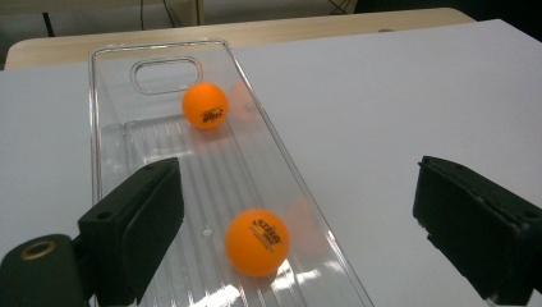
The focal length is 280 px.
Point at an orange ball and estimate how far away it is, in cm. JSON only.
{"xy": [256, 233], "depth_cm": 15.3}
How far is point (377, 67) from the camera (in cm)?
36.9
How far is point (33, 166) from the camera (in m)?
0.21
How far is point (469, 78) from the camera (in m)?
0.38
